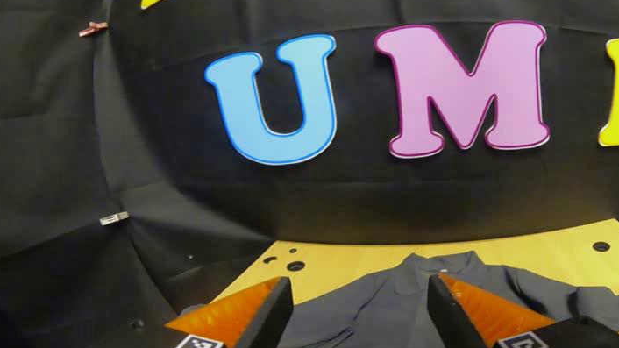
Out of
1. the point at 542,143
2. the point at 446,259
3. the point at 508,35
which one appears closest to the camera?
the point at 508,35

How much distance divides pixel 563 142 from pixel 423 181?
0.358 m

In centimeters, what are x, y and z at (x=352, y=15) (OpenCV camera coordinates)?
(7.6, -37.0, 48.8)

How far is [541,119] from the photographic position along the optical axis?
0.431 metres

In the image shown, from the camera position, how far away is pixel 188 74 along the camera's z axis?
663 millimetres

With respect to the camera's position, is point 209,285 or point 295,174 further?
point 209,285

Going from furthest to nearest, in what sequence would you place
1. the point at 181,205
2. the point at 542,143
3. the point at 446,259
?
1. the point at 181,205
2. the point at 446,259
3. the point at 542,143

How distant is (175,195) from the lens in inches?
33.35

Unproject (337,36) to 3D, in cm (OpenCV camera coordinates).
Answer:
(4.7, -32.3, 51.7)

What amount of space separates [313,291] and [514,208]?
0.549 meters

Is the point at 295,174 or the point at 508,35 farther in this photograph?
the point at 295,174

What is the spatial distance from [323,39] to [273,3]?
0.549 ft

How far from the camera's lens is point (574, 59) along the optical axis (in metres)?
0.342

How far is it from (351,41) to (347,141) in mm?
249

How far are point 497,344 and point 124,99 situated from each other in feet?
3.398

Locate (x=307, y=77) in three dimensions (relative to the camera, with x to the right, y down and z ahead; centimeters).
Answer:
(-1.0, -23.4, 57.1)

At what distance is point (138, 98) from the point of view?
0.751 metres

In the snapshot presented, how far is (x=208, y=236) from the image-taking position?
0.884 m

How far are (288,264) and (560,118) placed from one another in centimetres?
81.1

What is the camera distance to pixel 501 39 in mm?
396

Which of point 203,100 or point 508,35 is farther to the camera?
point 203,100

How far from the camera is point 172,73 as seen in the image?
2.216ft

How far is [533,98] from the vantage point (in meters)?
0.419
